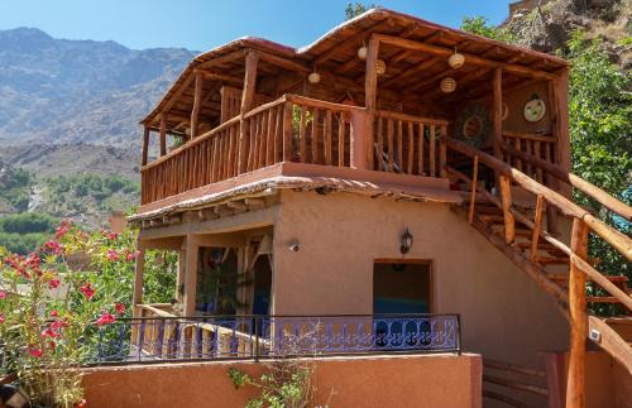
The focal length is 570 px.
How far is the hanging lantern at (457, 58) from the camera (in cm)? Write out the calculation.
Edges: (462, 54), (450, 67)
Real size ≈ 26.6 cm
Size in the image = √((462 − 450)² + (67 − 54)²) = 18 px
Depth = focal length × real size ÷ size in the image = 570 × 26.6 ÷ 18 = 842.3 cm
